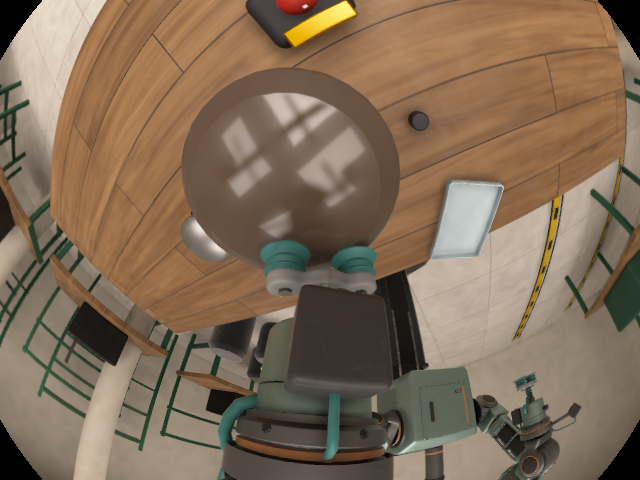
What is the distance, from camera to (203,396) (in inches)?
138.06

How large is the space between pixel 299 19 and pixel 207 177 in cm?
26.3

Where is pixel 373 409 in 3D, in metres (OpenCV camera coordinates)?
(1.229, 3.894, 3.936)

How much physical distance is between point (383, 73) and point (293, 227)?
302mm

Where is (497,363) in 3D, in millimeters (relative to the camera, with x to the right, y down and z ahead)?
(3713, 2583, 3047)

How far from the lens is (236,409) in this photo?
0.218ft

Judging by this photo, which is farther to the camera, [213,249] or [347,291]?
[213,249]

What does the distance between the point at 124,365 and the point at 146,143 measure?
111.53 inches

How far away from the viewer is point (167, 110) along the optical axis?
11.77 inches

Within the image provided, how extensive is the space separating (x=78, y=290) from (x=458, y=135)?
2.70 m

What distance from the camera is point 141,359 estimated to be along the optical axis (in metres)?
2.79

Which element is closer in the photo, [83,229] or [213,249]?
[213,249]

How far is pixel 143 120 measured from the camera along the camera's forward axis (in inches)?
12.02

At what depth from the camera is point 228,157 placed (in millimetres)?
103

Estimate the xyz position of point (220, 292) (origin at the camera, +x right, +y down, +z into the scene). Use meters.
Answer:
(-0.320, 0.169, 0.649)

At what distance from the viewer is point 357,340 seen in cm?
6.2

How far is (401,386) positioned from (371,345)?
0.67 m

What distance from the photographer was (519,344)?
295.5cm

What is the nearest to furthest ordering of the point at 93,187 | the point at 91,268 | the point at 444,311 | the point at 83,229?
the point at 93,187 < the point at 83,229 < the point at 444,311 < the point at 91,268

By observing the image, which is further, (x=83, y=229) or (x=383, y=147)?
(x=83, y=229)

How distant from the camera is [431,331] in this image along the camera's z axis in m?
2.40

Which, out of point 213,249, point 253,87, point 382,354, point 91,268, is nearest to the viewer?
point 382,354

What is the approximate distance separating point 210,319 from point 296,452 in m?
0.91
